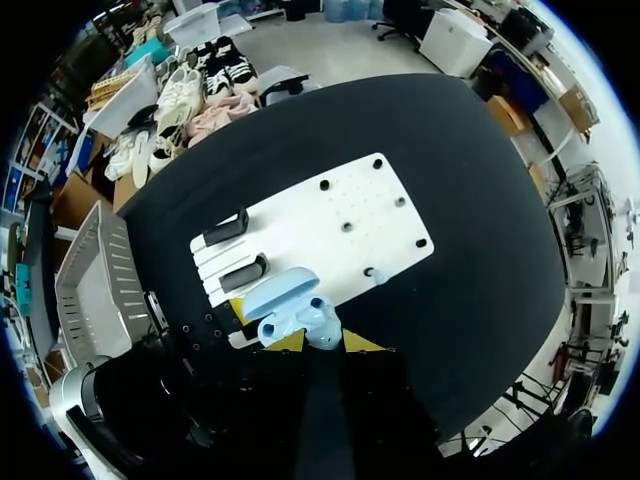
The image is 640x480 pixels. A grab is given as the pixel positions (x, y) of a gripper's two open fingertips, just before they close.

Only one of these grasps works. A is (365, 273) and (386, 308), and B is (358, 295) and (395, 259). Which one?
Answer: B

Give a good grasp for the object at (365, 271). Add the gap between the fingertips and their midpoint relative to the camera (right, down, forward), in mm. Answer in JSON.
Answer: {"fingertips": [[371, 291], [378, 260]], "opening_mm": 38, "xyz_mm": [61, 30, 248]}

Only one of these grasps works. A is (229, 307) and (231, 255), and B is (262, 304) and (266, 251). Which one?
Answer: A

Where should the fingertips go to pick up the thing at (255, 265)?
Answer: [[232, 259], [249, 298]]

